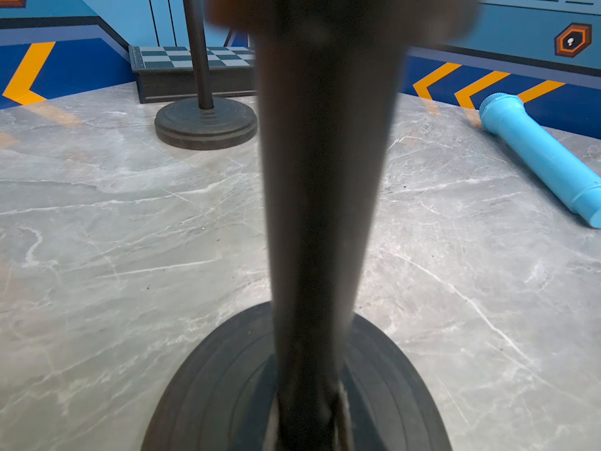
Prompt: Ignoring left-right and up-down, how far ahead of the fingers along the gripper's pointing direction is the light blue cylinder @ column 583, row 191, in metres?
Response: ~0.159 metres

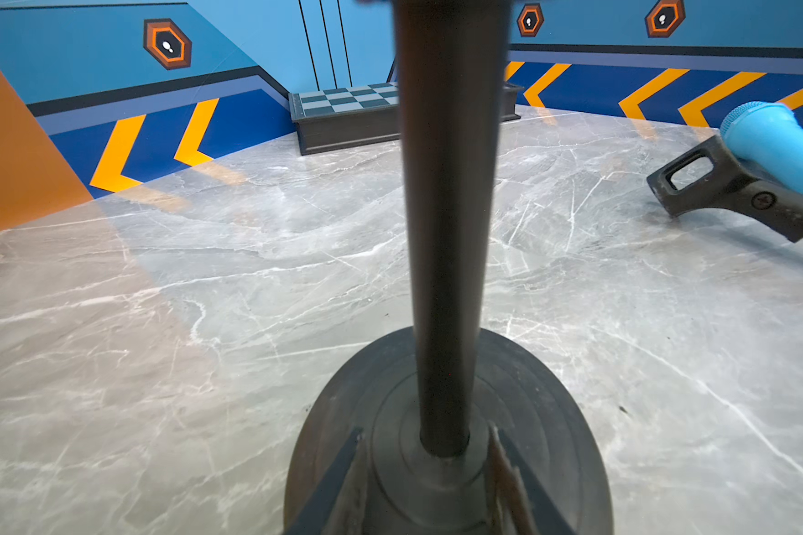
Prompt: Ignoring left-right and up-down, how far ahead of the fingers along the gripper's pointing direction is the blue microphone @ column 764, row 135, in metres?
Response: ~0.242 metres

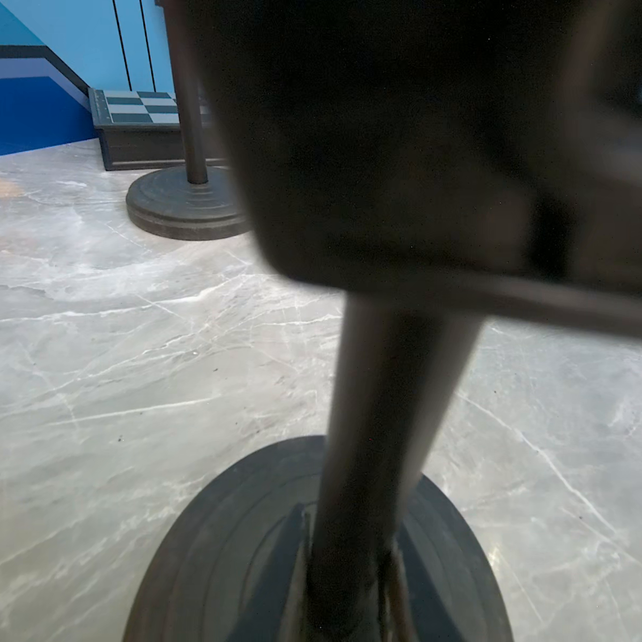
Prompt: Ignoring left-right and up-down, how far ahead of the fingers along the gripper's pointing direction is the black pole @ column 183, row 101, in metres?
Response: ~0.247 metres

